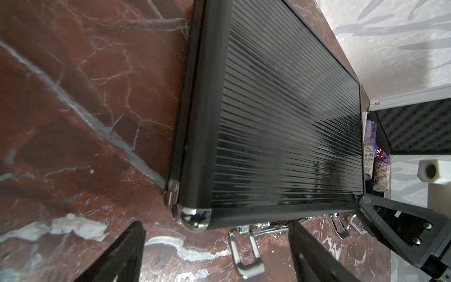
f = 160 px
Input: For the TCP to reach the flipped-out chrome latch located at (246, 254), what translation is needed in the TCP frame? Give it in mm. Reply in plain English.
Output: 27 millimetres right, 113 millimetres down and 50 millimetres forward, gripper frame.
